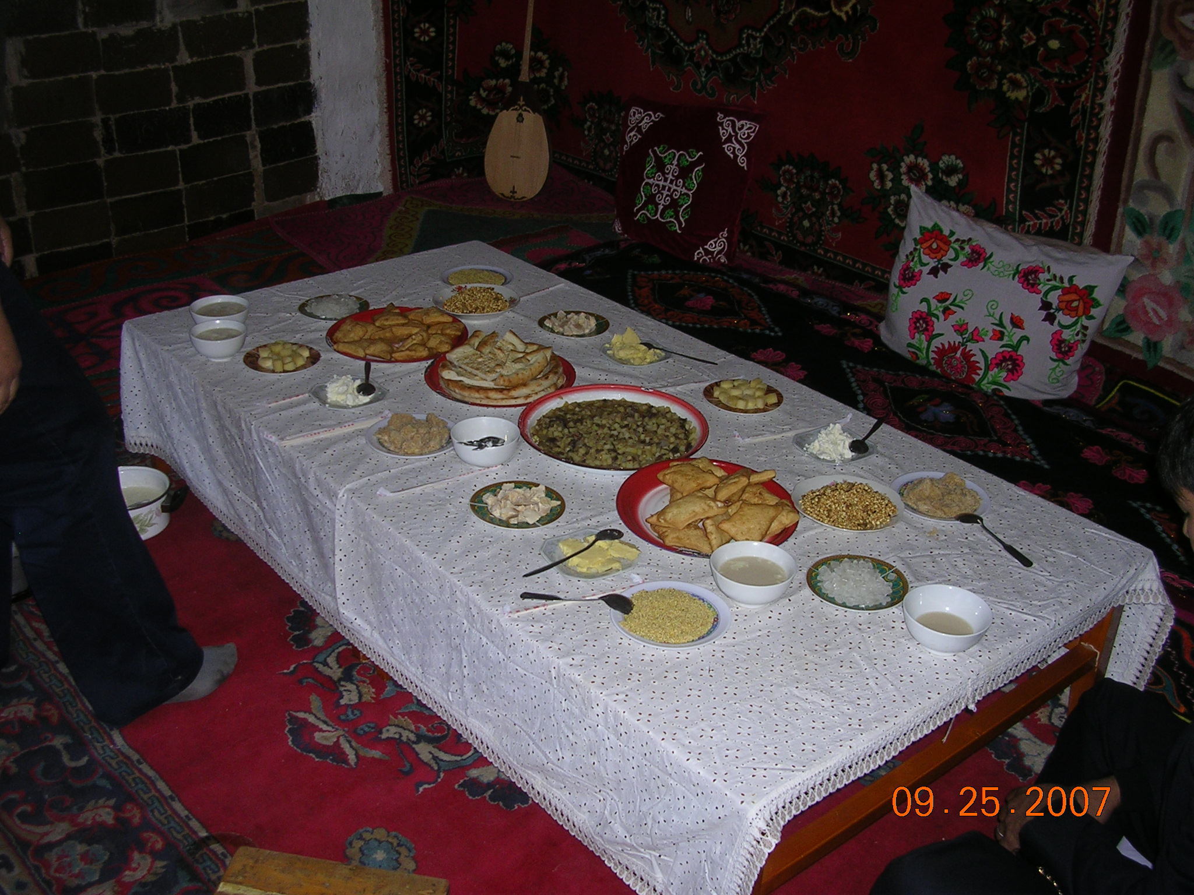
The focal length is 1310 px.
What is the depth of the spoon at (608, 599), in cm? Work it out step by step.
Edges: (522, 592), (632, 608)
Real size across the line of sight ≈ 16.1 cm
Apparent size = √((632 - 522)² + (608 - 592)²) = 111 px
Depth = focal length · real size / apparent size = 1310 · 16.1 / 111 = 190.0 cm
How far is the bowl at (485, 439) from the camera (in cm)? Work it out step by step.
Edges: (451, 438), (520, 438)
Real size across the line of sight ≈ 12.7 cm
Apparent size = 520 - 451 = 69 px
Depth = focal length · real size / apparent size = 1310 · 12.7 / 69 = 241.1 cm
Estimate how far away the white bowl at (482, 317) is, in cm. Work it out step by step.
Edges: (435, 306), (519, 299)
Real size across the line of sight ≈ 18.3 cm
Apparent size = √((519 - 435)² + (306 - 299)²) = 84 px
Depth = focal length · real size / apparent size = 1310 · 18.3 / 84 = 285.4 cm
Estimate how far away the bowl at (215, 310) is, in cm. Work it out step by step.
Edges: (189, 309), (248, 307)
Real size across the line of sight ≈ 12.2 cm
Apparent size = √((248 - 189)² + (309 - 307)²) = 59 px
Depth = focal length · real size / apparent size = 1310 · 12.2 / 59 = 270.9 cm
